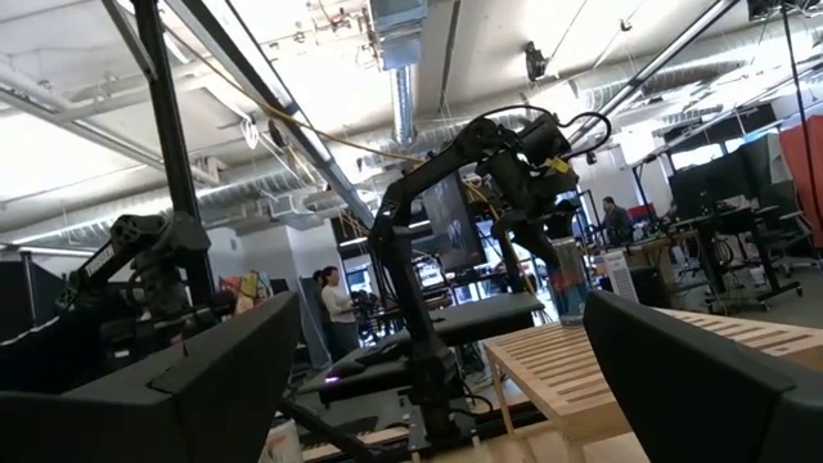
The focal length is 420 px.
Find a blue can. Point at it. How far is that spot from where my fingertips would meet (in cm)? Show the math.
Where the fingertips would meet: pixel (448, 303), depth: about 10.9 cm
Blue can: pixel (567, 275), depth: about 64.7 cm
Forward = object depth - fingertip depth = 64.7 - 10.9 = 53.8 cm
Right of the fingertips: about 23.7 cm
Down from the fingertips: about 4.8 cm
Total distance = sqrt(forward^2 + right^2 + down^2) = sqrt(53.8^2 + 23.7^2 + 4.8^2) = 59.0 cm
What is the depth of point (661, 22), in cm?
405.9
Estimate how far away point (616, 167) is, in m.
5.30
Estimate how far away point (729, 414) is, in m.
0.07
